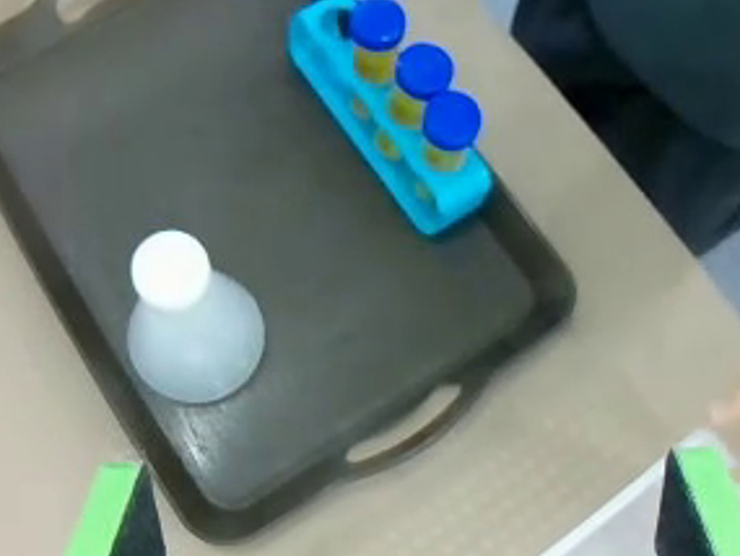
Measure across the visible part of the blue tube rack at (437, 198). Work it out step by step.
Real size ≈ 17.5 cm
Edge pixels: (307, 6), (467, 217)
Size in pixels = √((467 - 307)² + (217 - 6)²) = 265 px
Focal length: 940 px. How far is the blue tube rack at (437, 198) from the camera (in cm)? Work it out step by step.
Depth = focal length · real size / size in pixels = 940 · 17.5 / 265 = 62.1 cm
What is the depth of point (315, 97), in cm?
65.4
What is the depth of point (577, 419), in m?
0.587
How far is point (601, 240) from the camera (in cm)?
63.8
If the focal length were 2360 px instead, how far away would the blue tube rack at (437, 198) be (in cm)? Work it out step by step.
Depth = focal length · real size / size in pixels = 2360 · 17.5 / 265 = 155.8 cm
